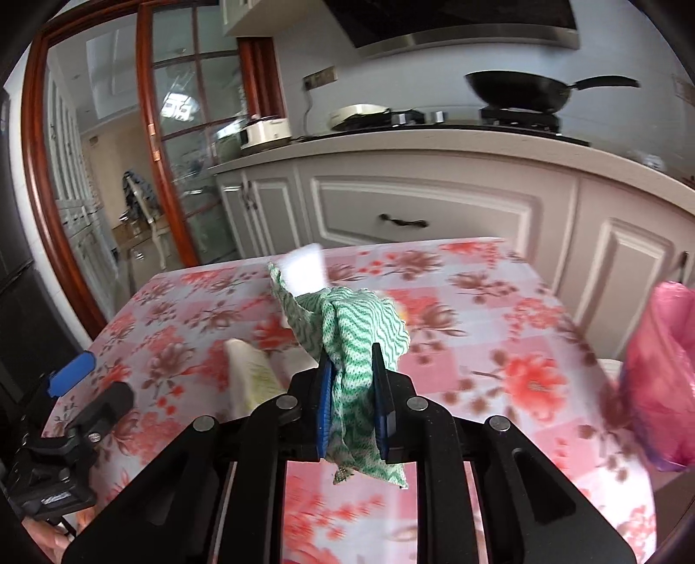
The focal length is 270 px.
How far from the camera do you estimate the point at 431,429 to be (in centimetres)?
6.5

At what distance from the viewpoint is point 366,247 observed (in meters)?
0.481

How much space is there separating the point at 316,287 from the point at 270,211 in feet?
2.625

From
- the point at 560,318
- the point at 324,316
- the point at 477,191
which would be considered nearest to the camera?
the point at 324,316

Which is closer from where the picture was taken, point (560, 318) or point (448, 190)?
point (560, 318)

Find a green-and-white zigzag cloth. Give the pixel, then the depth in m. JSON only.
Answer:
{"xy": [353, 330], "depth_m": 0.110}

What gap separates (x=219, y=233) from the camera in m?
1.581

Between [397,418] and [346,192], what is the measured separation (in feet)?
2.206

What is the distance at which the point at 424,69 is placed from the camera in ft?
2.577

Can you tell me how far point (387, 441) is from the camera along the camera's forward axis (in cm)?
6.8

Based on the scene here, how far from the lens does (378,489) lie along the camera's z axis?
0.499 ft

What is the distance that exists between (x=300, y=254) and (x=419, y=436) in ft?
0.840

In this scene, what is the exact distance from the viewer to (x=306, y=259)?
0.297 m

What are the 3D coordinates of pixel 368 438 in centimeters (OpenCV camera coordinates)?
(0.8, 6.2, 9.7)

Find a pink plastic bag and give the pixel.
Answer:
[660, 369]

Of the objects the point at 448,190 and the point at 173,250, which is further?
the point at 173,250

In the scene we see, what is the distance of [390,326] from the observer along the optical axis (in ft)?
0.453

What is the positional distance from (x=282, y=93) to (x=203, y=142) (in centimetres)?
58.3

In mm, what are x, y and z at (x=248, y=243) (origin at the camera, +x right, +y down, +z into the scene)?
(-518, -225, 1299)
